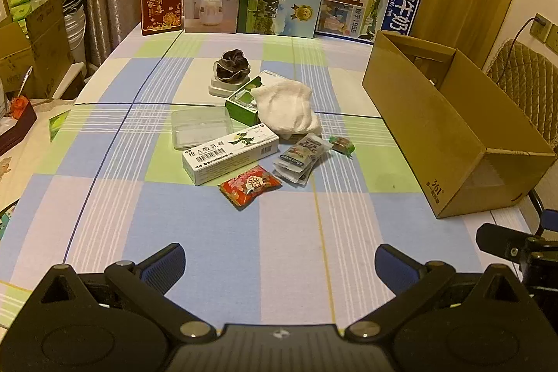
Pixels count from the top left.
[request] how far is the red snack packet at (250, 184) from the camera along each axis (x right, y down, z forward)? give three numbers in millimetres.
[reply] (-35, 10, 337)
